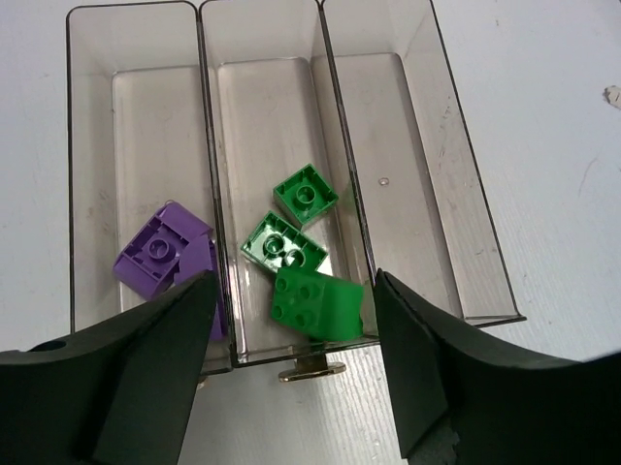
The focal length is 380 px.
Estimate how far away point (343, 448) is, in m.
0.24
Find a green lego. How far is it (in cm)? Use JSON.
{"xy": [317, 304], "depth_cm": 22.7}
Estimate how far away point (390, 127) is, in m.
0.30
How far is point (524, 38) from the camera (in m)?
0.33
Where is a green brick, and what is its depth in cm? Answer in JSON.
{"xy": [277, 246], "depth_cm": 25.2}
